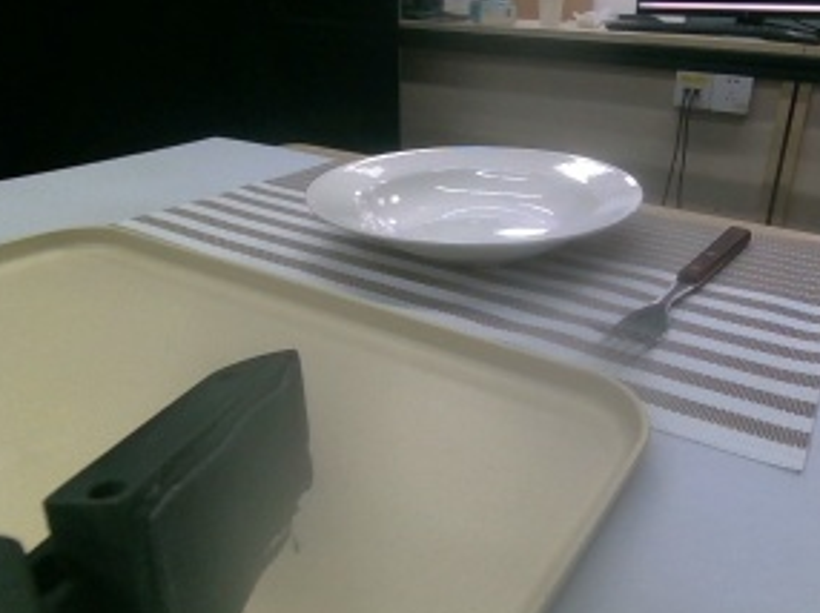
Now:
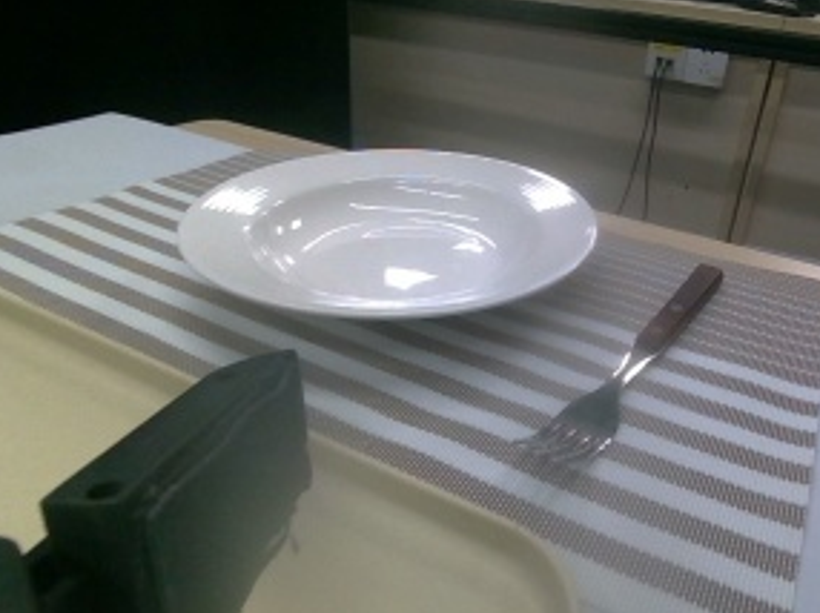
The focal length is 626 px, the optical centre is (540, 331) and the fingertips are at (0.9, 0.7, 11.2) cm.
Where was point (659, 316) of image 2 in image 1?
[697, 259]
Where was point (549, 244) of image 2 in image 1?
[601, 209]
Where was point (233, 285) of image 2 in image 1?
[358, 227]
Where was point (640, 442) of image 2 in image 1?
[686, 339]
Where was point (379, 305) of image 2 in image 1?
[469, 242]
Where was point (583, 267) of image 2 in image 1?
[630, 234]
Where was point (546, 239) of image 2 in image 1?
[599, 206]
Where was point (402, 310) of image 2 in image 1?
[488, 245]
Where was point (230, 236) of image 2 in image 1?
[345, 200]
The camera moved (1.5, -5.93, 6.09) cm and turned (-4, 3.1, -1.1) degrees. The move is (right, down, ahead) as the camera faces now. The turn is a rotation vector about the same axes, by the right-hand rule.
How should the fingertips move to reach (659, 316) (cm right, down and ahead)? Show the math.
In image 1: (697, 259)
Lens distortion: small
Corrected for the turn = (697, 259) rotated by (4, -3.1, 1.1) degrees = (665, 218)
Parallax in y = 218 - 316 = -98 px
Pixels from centre = 218 - 331 = -113 px
Depth = (focal length * move down - pixels from centre * move ahead) / parallax = (626 * (-5.93) - (-113) * 6.09) / (-98) = (-3712.18 - (-688.17)) / (-98) = -3024.01 / (-98) = 30.9 cm
Right of the camera = (x - centre x) * depth / focal length = (659 - 540) * 30.9 / 626 = 5.9 cm
Down from the camera = (y - centre y) * depth / focal length = (316 - 331) * 30.9 / 626 = -0.7 cm
Offset = (right, down, depth) - fingertips = (5.9, -0.7, 30.9) - (0.9, 0.7, 11.2) = (5.0, -1.4, 19.7) cm
Between the fingers? no
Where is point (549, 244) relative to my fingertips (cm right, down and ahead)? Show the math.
In image 1: (601, 209)
Lens distortion: small
Corrected for the turn = (601, 209) rotated by (4, -3.1, 1.1) degrees = (570, 164)
Parallax in y = 164 - 244 = -80 px
Pixels from centre = 164 - 331 = -167 px
Depth = (focal length * move down - pixels from centre * move ahead) / parallax = (626 * (-5.93) - (-167) * 6.09) / (-80) = (-3712.18 - (-1017.03)) / (-80) = -2695.15 / (-80) = 33.7 cm
Right of the camera = (x - centre x) * depth / focal length = (549 - 540) * 33.7 / 626 = 0.5 cm
Down from the camera = (y - centre y) * depth / focal length = (244 - 331) * 33.7 / 626 = -4.7 cm
Offset = (right, down, depth) - fingertips = (0.5, -4.7, 33.7) - (0.9, 0.7, 11.2) = (-0.4, -5.4, 22.5) cm
Between the fingers? no
